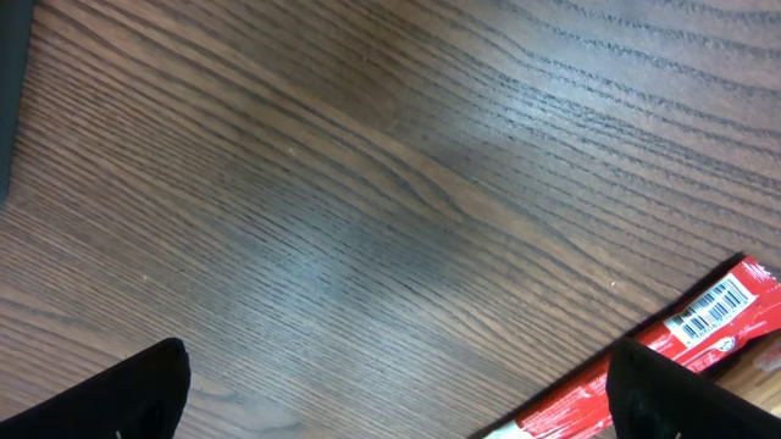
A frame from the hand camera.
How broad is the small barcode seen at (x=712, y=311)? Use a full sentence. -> From the image, the width of the small barcode seen at (x=712, y=311) is estimated at 15 millimetres.
